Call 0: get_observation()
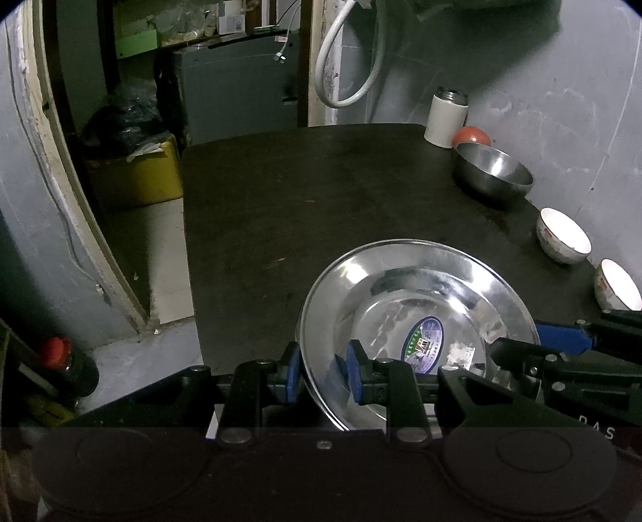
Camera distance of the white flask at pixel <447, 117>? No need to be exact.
18 inches

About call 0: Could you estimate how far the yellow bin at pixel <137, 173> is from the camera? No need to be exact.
52 inches

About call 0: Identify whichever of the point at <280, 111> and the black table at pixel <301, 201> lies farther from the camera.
The point at <280, 111>

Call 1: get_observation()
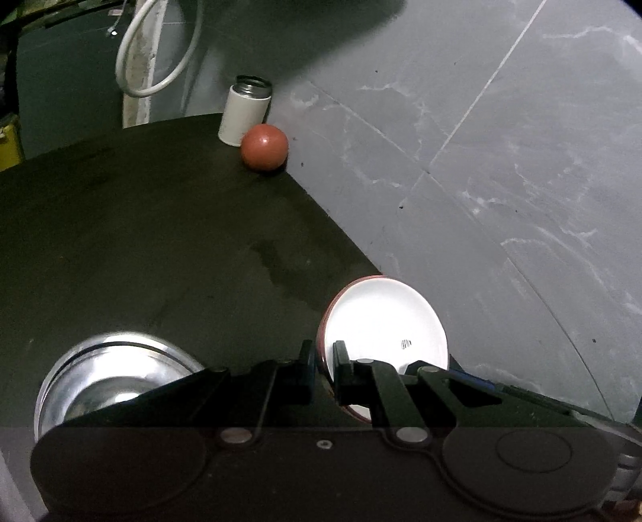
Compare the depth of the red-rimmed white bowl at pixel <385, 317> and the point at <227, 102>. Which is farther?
The point at <227, 102>

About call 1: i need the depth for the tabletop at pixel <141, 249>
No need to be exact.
11 inches

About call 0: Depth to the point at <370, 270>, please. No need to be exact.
8 inches

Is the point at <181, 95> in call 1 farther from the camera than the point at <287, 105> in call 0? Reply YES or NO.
NO

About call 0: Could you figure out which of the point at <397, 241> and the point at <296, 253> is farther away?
The point at <296, 253>

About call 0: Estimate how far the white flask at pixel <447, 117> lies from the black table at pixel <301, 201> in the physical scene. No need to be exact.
13 inches

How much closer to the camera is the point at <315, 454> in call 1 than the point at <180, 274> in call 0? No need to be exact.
46 inches

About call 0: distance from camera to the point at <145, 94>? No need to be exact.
47 inches

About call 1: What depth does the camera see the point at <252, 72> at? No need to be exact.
16 inches

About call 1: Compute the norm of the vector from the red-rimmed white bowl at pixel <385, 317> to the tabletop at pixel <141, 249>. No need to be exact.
10 inches

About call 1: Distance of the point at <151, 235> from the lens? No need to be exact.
12 inches

